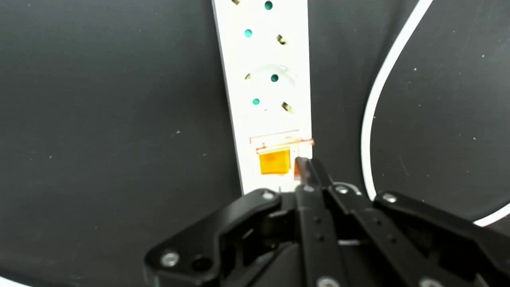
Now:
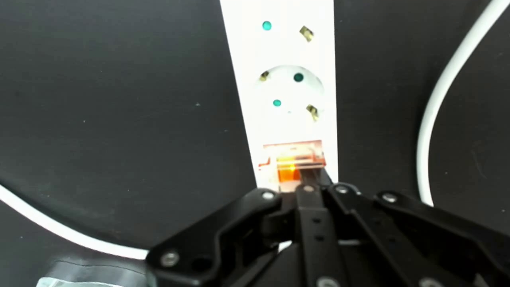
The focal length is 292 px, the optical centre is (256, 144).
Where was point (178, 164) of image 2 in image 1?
[153, 190]
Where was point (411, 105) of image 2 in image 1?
[354, 115]
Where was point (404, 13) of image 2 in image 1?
[343, 44]
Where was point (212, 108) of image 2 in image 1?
[189, 130]
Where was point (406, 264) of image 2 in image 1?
on the gripper
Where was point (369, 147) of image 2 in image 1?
[326, 152]
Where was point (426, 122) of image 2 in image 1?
[366, 124]
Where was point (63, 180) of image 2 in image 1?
[12, 227]
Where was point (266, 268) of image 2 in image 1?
on the gripper
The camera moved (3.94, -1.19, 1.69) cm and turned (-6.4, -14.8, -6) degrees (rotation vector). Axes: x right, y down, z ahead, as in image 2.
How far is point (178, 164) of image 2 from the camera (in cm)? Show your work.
Same point in image 1: (153, 190)
Lens distortion: small
Corrected for the turn = (153, 190) rotated by (6.4, 14.8, 6) degrees = (231, 149)
Shift in x = 231 - 178 = 53 px
Pixels from centre = 231 - 256 = -25 px
Depth = (focal length × move right - pixels from centre × move ahead) / shift = (292 × 3.94 - (-25) × 1.69) / 53 = (1150.48 - (-42.25)) / 53 = 1192.73 / 53 = 22.5 cm
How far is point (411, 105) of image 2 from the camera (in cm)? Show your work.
Same point in image 1: (354, 115)
Lens distortion: small
Corrected for the turn = (354, 115) rotated by (6.4, 14.8, 6) degrees = (456, 92)
Shift in x = 456 - 411 = 45 px
Pixels from centre = 456 - 256 = 200 px
Depth = (focal length × move right - pixels from centre × move ahead) / shift = (292 × 3.94 - 200 × 1.69) / 45 = (1150.48 - 338) / 45 = 812.48 / 45 = 18.1 cm
